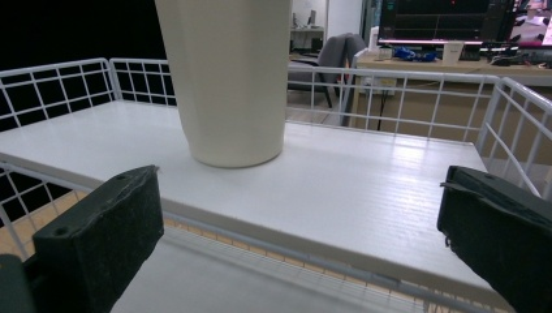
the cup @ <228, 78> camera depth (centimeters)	16.0
